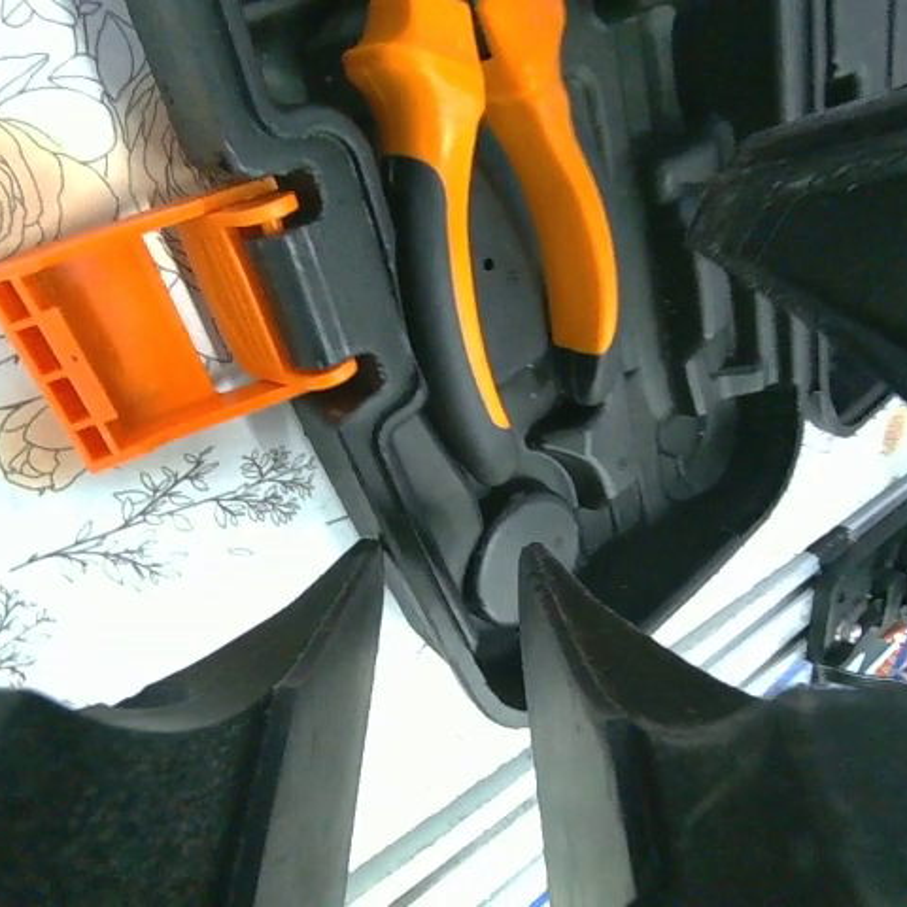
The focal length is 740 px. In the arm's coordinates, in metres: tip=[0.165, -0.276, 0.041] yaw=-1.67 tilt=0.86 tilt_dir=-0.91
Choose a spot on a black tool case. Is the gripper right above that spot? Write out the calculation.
Black tool case: at (643, 490)
Where the gripper would land: (441, 552)
Error right in the picture: about 0.087 m
Error up in the picture: about -0.011 m (measured in the arm's xy plane; from this camera angle, the point appears above the landing spot)
Picture right, in the arm's axes = (cos(yaw), sin(yaw)) = (cos(-1.67), sin(-1.67)) = (-0.099, -0.995)
Picture up, in the arm's axes = (-sin(yaw), cos(yaw)) = (0.995, -0.099)
Move = error right * picture right + error up * picture up = 0.087 * (-0.099, -0.995) + (-0.011) * (0.995, -0.099) = (-0.020, -0.085) m
New position = tip + move = (0.165, -0.276) + (-0.020, -0.085) = (0.145, -0.361) m
Length of the move = sqrt((-0.020)^2 + (-0.085)^2) = 0.087 m
Lined up (within 0.02 m)? 0.087 >= 0.02, so no
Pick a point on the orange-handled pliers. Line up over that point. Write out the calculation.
Orange-handled pliers: at (437, 65)
Where the gripper would land: (441, 552)
Error right in the picture: about -0.005 m
Error up in the picture: about 0.088 m
Picture right, in the arm's axes = (cos(yaw), sin(yaw)) = (cos(-1.67), sin(-1.67)) = (-0.099, -0.995)
Picture up, in the arm's axes = (-sin(yaw), cos(yaw)) = (0.995, -0.099)
Move = error right * picture right + error up * picture up = -0.005 * (-0.099, -0.995) + 0.088 * (0.995, -0.099) = (0.088, -0.004) m
New position = tip + move = (0.165, -0.276) + (0.088, -0.004) = (0.253, -0.280) m
Length of the move = sqrt(0.088^2 + (-0.004)^2) = 0.088 m
Lined up before the move (within 0.02 m)? 0.088 >= 0.02, so no
